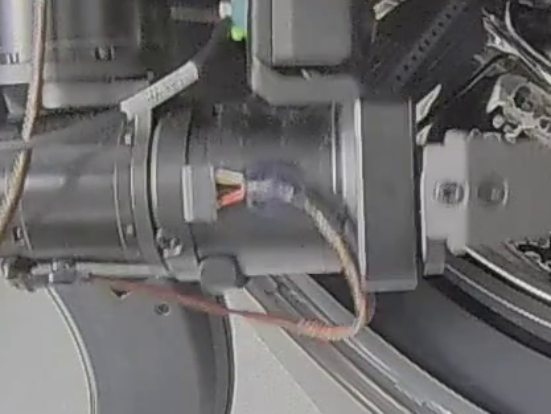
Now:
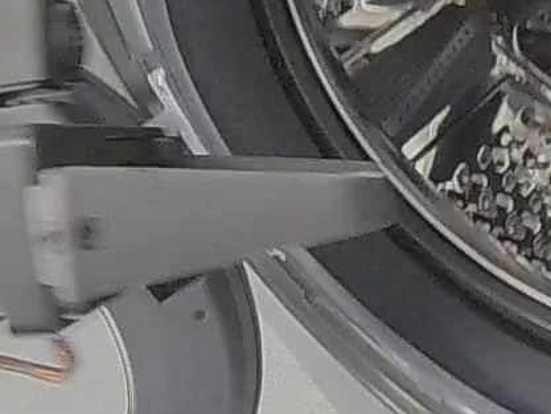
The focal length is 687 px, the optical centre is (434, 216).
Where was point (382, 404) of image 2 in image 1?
[365, 405]
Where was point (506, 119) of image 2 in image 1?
[499, 100]
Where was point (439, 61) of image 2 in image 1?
[426, 37]
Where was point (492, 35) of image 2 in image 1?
[482, 10]
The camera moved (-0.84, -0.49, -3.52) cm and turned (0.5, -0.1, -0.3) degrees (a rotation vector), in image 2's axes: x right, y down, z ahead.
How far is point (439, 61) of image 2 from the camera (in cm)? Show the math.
Same point in image 1: (426, 37)
Lens distortion: small
With the camera's turn undone = (426, 37) rotated by (-0.5, 0.1, 0.3) degrees = (428, 43)
Parallax in y = 43 - 61 = -18 px
Pixels from centre = 43 - 216 = -173 px
Depth = (focal length × move down - pixels from centre × move ahead) / parallax = (687 × (-0.49) - (-173) × (-3.52)) / (-18) = (-336.63 - 608.96) / (-18) = -945.59 / (-18) = 52.5 cm
